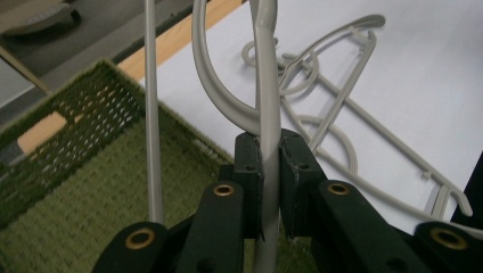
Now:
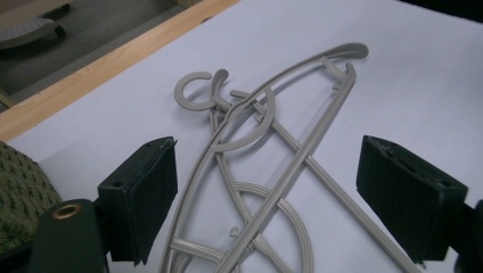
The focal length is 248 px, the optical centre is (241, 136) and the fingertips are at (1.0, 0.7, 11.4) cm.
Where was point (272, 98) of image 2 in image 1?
[316, 58]
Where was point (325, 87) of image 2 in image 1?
[352, 49]
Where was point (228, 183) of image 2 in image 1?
[291, 116]
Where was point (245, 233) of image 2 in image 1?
[309, 145]
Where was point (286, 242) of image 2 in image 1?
[337, 151]
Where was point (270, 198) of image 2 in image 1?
[324, 124]
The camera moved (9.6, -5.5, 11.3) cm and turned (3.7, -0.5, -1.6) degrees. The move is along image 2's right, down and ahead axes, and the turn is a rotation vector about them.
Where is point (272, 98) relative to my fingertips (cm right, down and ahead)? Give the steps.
Same point in image 1: (316, 58)
Lens distortion: small
Corrected for the turn = (316, 58) rotated by (-3.7, 0.5, 1.6) degrees = (319, 77)
Parallax in x = 319 - 272 = 47 px
Pixels from centre = 319 - 241 = 78 px
Depth = (focal length · move right - pixels from centre · move ahead) / parallax = (248 · 9.6 - 78 · 11.3) / 47 = (2380.8 - 881.4) / 47 = 1499.4 / 47 = 31.9 cm
Right of the camera = (x - centre x) · depth / focal length = (272 - 241) · 31.9 / 248 = 4.0 cm
Down from the camera = (y - centre y) · depth / focal length = (98 - 136) · 31.9 / 248 = -4.9 cm
Offset = (right, down, depth) - fingertips = (4.0, -4.9, 31.9) - (1.0, 0.7, 11.4) = (3.0, -5.6, 20.5) cm
Between the fingers? no
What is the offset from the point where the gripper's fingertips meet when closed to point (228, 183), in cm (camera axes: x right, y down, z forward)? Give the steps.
Same point in image 1: (291, 116)
Lens distortion: small
Corrected for the turn = (291, 116) rotated by (-3.7, 0.5, 1.6) degrees = (293, 133)
Parallax in x = 293 - 228 = 65 px
Pixels from centre = 293 - 241 = 52 px
Depth = (focal length · move right - pixels from centre · move ahead) / parallax = (248 · 9.6 - 52 · 11.3) / 65 = (2380.8 - 587.6) / 65 = 1793.2 / 65 = 27.6 cm
Right of the camera = (x - centre x) · depth / focal length = (228 - 241) · 27.6 / 248 = -1.4 cm
Down from the camera = (y - centre y) · depth / focal length = (183 - 136) · 27.6 / 248 = 5.2 cm
Offset = (right, down, depth) - fingertips = (-1.4, 5.2, 27.6) - (1.0, 0.7, 11.4) = (-2.4, 4.5, 16.2) cm
Between the fingers? no
